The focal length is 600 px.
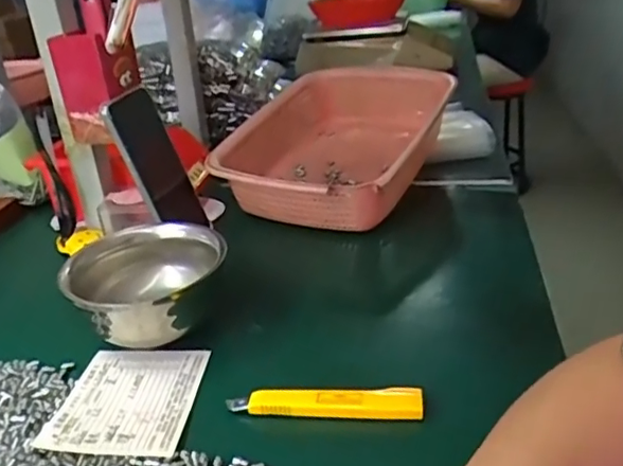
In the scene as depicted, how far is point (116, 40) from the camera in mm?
545

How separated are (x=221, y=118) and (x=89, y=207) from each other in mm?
343

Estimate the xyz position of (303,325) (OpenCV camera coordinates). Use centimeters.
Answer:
(-0.6, 7.5, 48.6)

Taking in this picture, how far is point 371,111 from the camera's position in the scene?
2.681ft

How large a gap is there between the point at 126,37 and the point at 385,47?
2.534ft

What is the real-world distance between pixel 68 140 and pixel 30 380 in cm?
24.7

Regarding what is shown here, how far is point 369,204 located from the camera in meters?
0.585

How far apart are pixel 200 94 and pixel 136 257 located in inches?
17.48

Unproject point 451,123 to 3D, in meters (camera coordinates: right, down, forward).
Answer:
(0.195, -0.152, 0.832)

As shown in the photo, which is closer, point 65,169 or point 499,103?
point 65,169

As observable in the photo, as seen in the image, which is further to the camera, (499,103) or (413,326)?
(499,103)

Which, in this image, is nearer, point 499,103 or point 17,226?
point 17,226

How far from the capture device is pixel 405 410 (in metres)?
0.381

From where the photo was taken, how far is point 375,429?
1.262ft

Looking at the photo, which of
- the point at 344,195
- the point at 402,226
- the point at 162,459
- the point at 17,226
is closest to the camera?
the point at 162,459

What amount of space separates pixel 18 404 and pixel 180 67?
547mm

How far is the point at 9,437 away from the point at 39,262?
0.376 metres

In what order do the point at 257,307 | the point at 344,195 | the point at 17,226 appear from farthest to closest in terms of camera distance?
1. the point at 17,226
2. the point at 344,195
3. the point at 257,307

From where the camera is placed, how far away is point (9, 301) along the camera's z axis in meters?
0.720

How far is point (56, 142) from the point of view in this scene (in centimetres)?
60.8

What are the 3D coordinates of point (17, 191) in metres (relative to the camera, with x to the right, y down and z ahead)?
(-0.361, -0.051, 0.735)

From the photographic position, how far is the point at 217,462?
1.182 feet

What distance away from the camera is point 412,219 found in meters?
0.646
